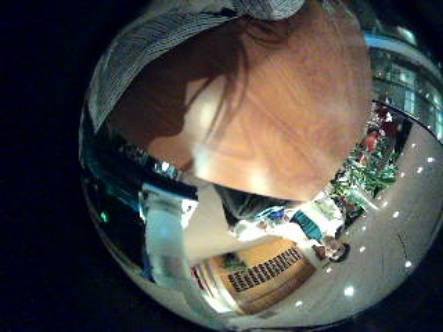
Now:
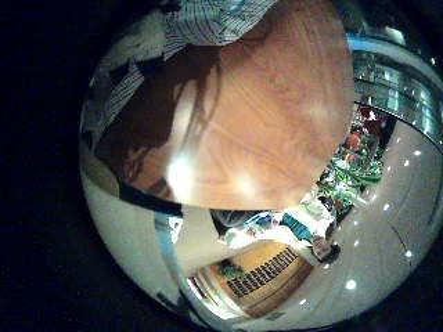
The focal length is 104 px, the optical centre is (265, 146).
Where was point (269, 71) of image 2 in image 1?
[300, 54]
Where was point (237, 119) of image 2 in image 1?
[270, 93]
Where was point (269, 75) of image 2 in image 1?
[300, 58]
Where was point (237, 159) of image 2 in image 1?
[266, 135]
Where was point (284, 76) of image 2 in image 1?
[312, 60]
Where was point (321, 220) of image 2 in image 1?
[333, 220]
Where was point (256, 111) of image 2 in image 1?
[288, 88]
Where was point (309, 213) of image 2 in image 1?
[321, 212]
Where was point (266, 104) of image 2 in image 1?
[297, 83]
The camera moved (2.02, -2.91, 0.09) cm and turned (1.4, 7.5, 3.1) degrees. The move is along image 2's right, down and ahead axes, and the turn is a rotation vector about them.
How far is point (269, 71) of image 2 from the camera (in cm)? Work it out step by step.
In image 1: (300, 54)
Lens distortion: too large to triangulate
Depth by eye ≈ 11.0 cm
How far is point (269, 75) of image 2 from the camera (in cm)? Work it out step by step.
In image 1: (300, 58)
Lens distortion: too large to triangulate
Depth by eye ≈ 11.3 cm
